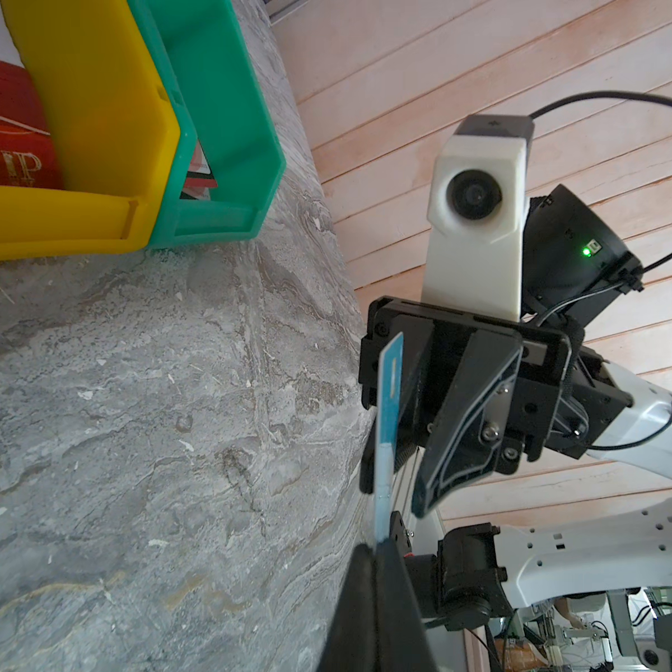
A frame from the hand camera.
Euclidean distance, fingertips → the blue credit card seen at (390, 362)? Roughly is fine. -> Around 0.05 m.
